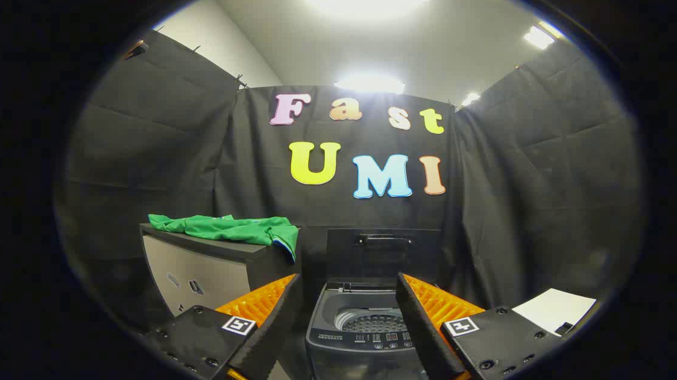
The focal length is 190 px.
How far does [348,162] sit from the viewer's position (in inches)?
47.81

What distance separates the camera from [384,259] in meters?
0.55

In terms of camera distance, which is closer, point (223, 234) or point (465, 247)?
point (223, 234)

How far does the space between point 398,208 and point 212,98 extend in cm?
153.7

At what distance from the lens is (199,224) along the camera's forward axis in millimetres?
330

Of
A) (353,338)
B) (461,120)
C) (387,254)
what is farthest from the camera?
(461,120)

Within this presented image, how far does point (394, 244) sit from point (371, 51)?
2374mm

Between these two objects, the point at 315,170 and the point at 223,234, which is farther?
the point at 315,170

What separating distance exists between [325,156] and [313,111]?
1.389 ft

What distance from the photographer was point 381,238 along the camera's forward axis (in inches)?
21.79

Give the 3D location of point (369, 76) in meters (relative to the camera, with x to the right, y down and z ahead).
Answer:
(0.377, -1.781, 2.192)

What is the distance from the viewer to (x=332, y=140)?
1246mm

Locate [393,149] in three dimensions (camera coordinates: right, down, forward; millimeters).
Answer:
(355, -311, 1213)

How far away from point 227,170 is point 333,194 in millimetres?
718

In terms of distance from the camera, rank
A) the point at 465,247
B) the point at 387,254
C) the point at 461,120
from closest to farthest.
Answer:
the point at 387,254 → the point at 465,247 → the point at 461,120

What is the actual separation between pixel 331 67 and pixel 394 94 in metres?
1.37

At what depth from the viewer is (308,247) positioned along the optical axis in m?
1.10

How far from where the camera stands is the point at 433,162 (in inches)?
47.03

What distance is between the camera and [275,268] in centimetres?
35.2

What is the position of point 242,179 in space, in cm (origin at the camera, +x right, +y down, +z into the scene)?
(-60.7, -8.1, 112.0)

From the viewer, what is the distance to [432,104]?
50.01 inches

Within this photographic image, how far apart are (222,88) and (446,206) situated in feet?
6.20

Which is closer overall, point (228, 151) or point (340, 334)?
point (340, 334)
